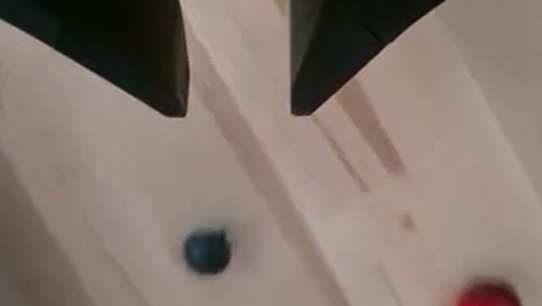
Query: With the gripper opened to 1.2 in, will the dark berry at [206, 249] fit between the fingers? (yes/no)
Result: yes
